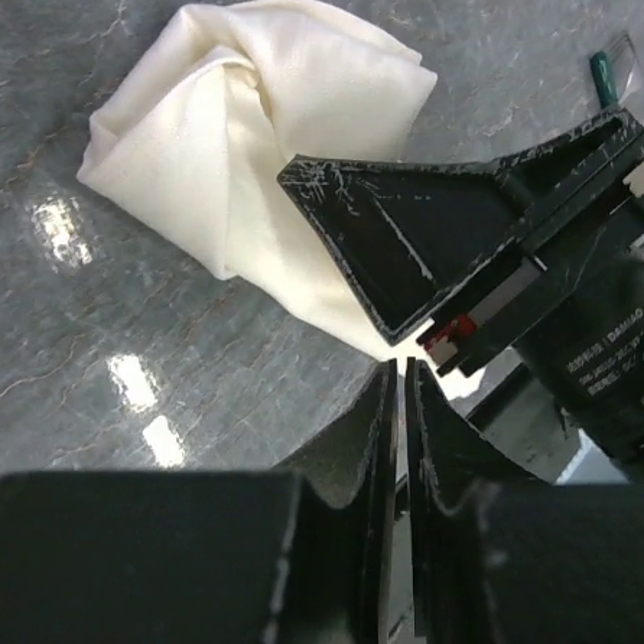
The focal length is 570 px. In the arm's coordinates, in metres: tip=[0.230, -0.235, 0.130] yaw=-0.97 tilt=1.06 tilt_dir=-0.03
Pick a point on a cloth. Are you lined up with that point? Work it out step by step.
Cloth: pixel (251, 84)
Where the gripper would land if lowered straight down: (183, 325)
Gap right in the picture ~ 0.013 m
Gap up in the picture ~ 0.092 m
Picture right, in the arm's axes = (cos(yaw), sin(yaw)) = (cos(-0.97), sin(-0.97)) = (0.565, -0.825)
Picture up, in the arm's axes = (-sin(yaw), cos(yaw)) = (0.825, 0.565)
Move = gap right * picture right + gap up * picture up = 0.013 * (0.565, -0.825) + 0.092 * (0.825, 0.565) = (0.083, 0.041) m
Target = tip + move = (0.230, -0.235) + (0.083, 0.041) = (0.313, -0.194) m
Length of the move = sqrt(0.083**2 + 0.041**2) = 0.093 m
Lined up (within 0.02 m)? 0.093 >= 0.02, so no
